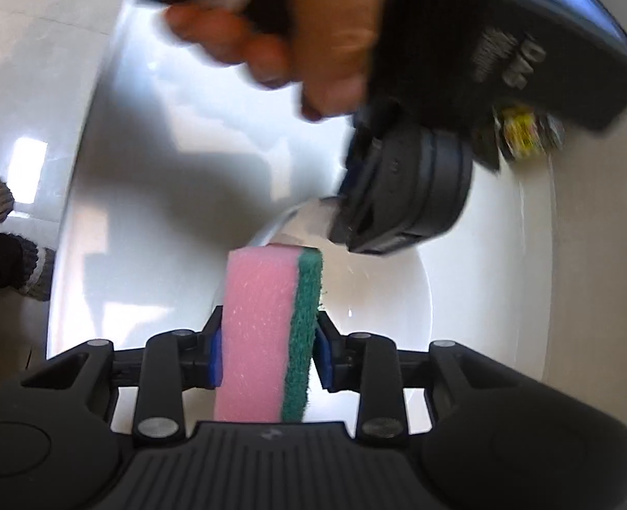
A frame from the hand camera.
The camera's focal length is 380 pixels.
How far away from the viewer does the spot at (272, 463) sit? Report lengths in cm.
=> 5.2 cm.
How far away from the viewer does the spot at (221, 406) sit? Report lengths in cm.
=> 11.4 cm.
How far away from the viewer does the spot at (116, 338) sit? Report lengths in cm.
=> 20.1 cm.
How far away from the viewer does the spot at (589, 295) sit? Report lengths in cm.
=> 44.5 cm.
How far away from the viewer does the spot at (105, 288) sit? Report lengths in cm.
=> 19.8 cm.
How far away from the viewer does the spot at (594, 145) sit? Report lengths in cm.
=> 45.1 cm.
